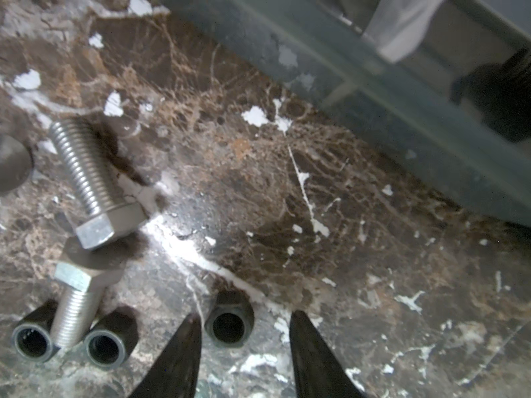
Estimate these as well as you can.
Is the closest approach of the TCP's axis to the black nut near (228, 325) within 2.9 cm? yes
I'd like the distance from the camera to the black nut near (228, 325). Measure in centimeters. 10.8
